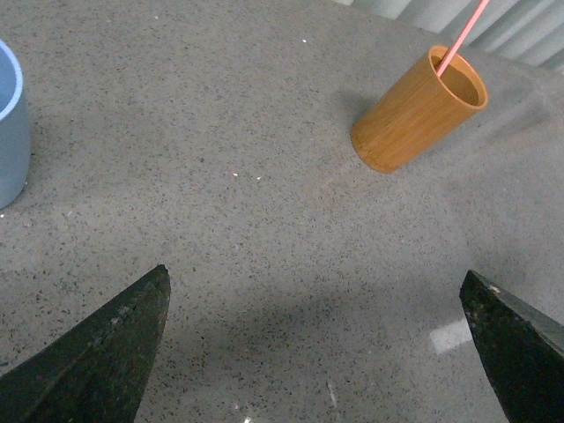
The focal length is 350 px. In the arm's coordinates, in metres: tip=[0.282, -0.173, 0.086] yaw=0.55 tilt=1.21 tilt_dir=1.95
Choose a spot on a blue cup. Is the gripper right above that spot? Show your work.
Blue cup: at (14, 119)
Going straight down, the gripper lands at: (179, 393)
Error right in the picture ~ -0.125 m
Error up in the picture ~ 0.097 m
Picture right, in the arm's axes = (cos(yaw), sin(yaw)) = (cos(0.55), sin(0.55)) = (0.853, 0.523)
Picture up, in the arm's axes = (-sin(yaw), cos(yaw)) = (-0.523, 0.853)
Move = error right * picture right + error up * picture up = -0.125 * (0.853, 0.523) + 0.097 * (-0.523, 0.853) = (-0.157, 0.017) m
Target = tip + move = (0.282, -0.173) + (-0.157, 0.017) = (0.125, -0.156) m
Distance to move = sqrt((-0.157)**2 + 0.017**2) = 0.158 m
Lined up (within 0.02 m)? 0.158 >= 0.02, so no
